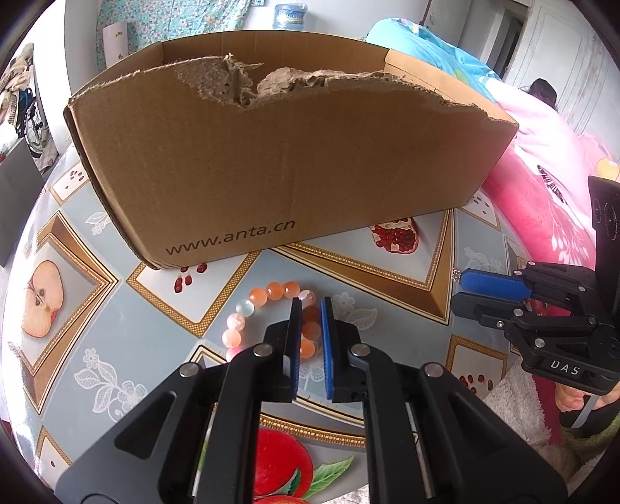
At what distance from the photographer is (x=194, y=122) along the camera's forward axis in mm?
67

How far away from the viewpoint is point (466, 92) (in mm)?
170

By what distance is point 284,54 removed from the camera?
0.21 metres

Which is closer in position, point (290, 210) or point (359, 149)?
point (359, 149)

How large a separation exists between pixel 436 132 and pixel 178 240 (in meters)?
0.15

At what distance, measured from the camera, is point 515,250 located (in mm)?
198

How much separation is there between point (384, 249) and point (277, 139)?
0.11 meters

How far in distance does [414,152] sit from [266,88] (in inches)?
3.60

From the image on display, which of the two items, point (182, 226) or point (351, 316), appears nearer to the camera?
point (182, 226)

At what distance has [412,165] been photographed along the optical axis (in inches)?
5.18

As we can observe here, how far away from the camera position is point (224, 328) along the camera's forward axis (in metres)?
0.12

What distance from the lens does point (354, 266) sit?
15.5cm

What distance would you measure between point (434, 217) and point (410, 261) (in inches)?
2.61

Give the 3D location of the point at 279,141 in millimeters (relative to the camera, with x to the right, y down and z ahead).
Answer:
(-13, -42, 88)

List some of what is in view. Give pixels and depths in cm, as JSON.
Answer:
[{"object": "torn cardboard box", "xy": [279, 155], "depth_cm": 9.4}, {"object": "fruit-print cover", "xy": [368, 256], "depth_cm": 16.2}]

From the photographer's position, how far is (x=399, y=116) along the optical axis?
0.10m

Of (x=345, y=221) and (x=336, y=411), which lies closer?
(x=336, y=411)

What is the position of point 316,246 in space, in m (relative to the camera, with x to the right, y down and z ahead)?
(0.003, 0.000, 0.160)
